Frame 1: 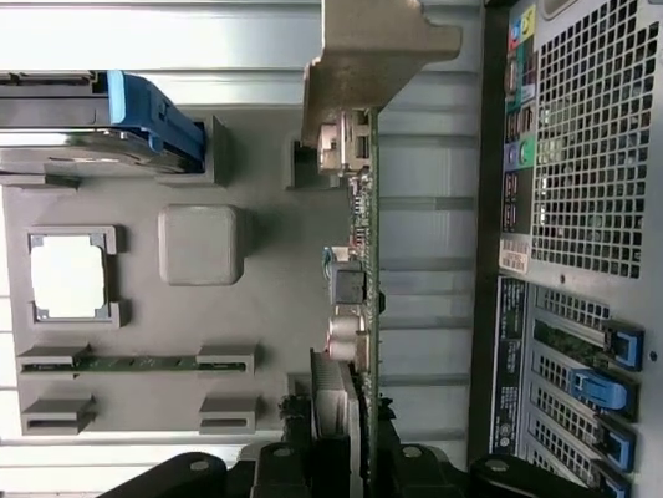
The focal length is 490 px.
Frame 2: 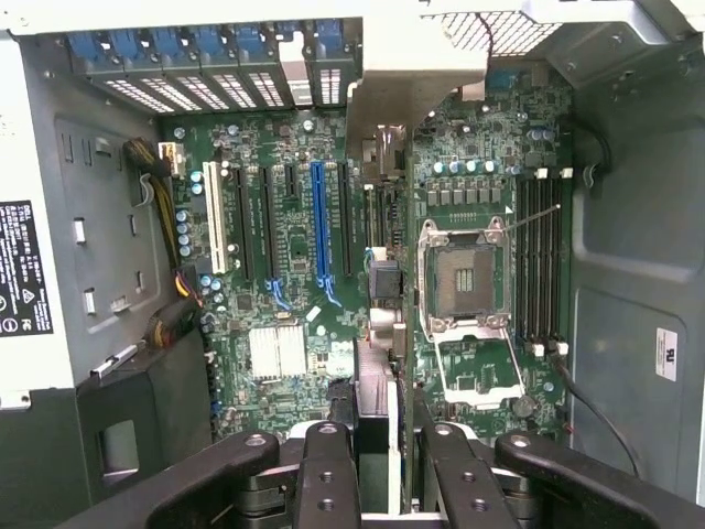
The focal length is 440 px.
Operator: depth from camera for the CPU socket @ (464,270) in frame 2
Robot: The z-distance from the camera to the CPU socket @ (464,270) in frame 2 is 0.357 meters.
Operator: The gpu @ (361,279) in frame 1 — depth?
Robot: The gpu @ (361,279) in frame 1 lies at roughly 0.128 meters from the camera.
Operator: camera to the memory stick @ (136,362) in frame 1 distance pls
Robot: The camera's distance to the memory stick @ (136,362) in frame 1 comes out to 0.296 meters.
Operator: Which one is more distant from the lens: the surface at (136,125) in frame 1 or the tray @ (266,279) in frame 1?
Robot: Of the surface at (136,125) in frame 1 and the tray @ (266,279) in frame 1, the camera is farther from the tray @ (266,279) in frame 1.
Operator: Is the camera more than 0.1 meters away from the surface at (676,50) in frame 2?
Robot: Yep.
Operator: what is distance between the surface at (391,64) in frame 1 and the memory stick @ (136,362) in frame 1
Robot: The distance from the surface at (391,64) in frame 1 to the memory stick @ (136,362) in frame 1 is 0.266 meters.
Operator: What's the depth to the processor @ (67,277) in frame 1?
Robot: Relative to the camera, the processor @ (67,277) in frame 1 sits at a depth of 0.289 meters.
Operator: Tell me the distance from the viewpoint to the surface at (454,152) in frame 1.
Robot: In camera coordinates, the surface at (454,152) in frame 1 has a depth of 0.318 meters.
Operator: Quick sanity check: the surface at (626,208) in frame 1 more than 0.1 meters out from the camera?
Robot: Yep.
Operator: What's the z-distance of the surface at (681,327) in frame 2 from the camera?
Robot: Looking through the camera, the surface at (681,327) in frame 2 is about 0.250 meters away.
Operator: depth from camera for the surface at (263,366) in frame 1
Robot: The z-distance from the camera to the surface at (263,366) in frame 1 is 0.318 meters.
